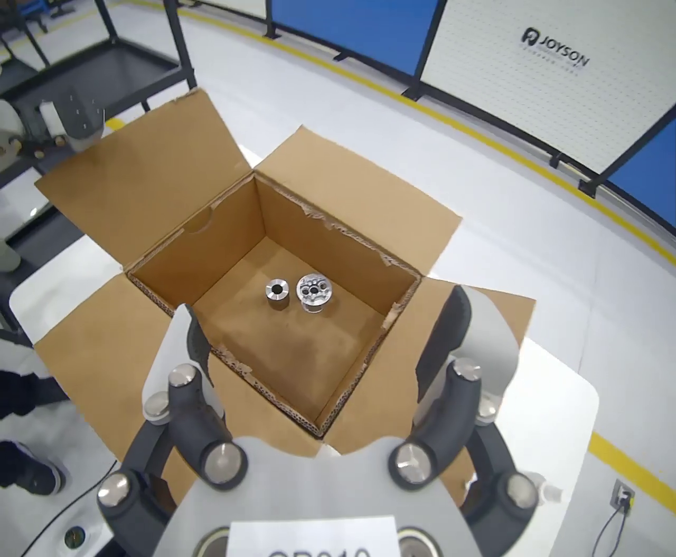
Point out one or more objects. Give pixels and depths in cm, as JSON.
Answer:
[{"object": "small cylinder", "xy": [278, 296], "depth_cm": 41.1}]

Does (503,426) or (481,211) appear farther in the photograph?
(481,211)

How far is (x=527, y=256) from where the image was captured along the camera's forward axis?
55.16 inches

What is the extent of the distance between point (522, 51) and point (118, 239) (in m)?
2.35

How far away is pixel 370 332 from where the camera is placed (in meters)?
0.45

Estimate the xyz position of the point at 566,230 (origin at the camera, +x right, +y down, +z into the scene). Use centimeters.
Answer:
(150.7, -31.0, 152.3)

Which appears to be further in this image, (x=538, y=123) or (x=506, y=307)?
(x=538, y=123)

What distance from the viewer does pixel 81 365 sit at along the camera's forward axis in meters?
0.25

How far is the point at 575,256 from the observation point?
1437mm

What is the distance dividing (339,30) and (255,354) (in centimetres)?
270.6

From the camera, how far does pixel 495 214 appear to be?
1522mm

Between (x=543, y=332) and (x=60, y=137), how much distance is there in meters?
1.69

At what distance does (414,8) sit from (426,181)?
1263 millimetres

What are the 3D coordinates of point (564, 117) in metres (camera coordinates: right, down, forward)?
(1.606, -1.107, 1.568)

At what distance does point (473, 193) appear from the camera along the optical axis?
158.2 cm

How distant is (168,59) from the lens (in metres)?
0.60

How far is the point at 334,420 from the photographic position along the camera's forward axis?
0.25 meters

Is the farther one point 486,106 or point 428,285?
point 486,106
